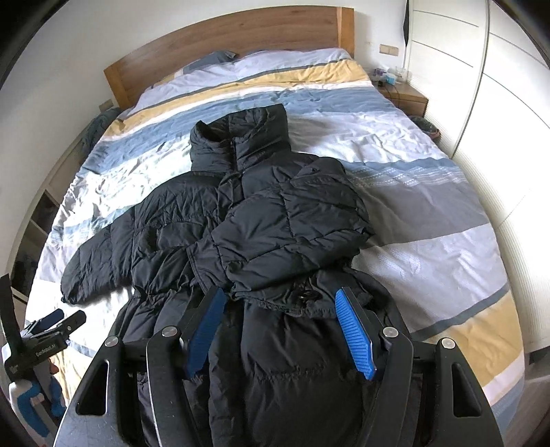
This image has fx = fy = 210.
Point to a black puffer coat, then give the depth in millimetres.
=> (261, 219), 330 millimeters
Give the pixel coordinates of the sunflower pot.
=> Sunflower pot not found.
